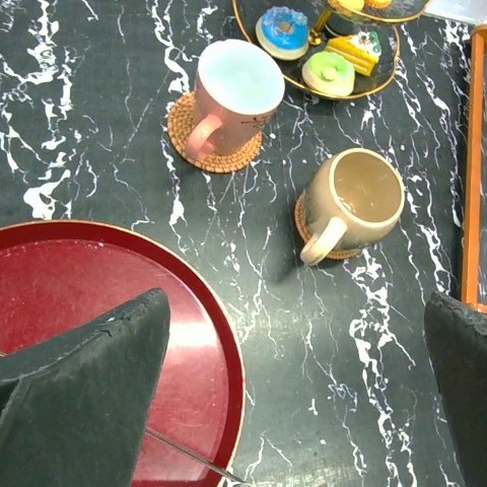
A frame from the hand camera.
Pushing the beige mug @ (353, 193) from its right side in the image, would it travel toward the middle or the edge of the photo?
the middle
Measuring x from the photo's centre, increasing to the right, is the beige mug's horizontal error positive or negative?
positive
